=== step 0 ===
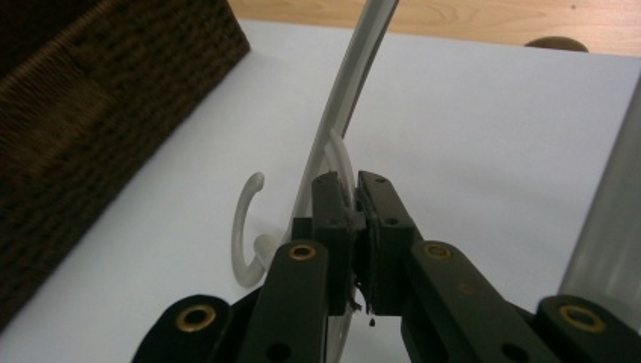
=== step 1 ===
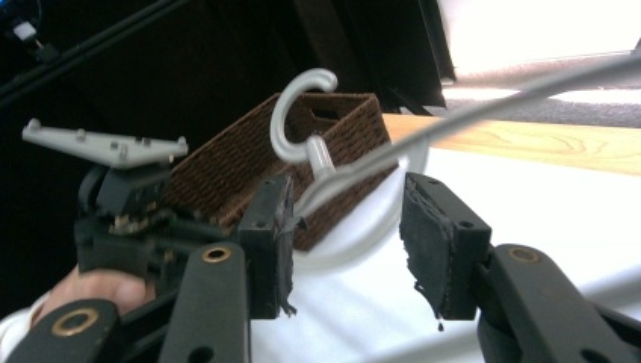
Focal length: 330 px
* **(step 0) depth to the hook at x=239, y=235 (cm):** 24
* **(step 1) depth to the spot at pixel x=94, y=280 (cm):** 21
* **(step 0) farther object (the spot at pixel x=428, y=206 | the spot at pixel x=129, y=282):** spot at pixel x=129, y=282
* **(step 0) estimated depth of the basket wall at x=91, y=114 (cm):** 26
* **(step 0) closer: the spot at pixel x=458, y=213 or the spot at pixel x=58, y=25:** spot at pixel x=458, y=213
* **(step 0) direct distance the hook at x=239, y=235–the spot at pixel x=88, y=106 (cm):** 16
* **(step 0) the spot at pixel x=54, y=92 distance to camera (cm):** 24
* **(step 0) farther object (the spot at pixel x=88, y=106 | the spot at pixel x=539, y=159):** spot at pixel x=88, y=106
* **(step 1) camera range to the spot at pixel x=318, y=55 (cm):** 147
